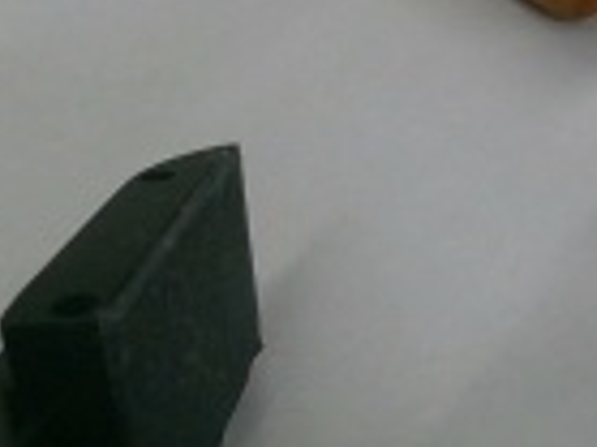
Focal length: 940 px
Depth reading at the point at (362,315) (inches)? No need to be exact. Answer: 5in
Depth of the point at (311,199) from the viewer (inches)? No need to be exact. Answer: 5in
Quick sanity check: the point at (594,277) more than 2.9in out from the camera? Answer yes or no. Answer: yes
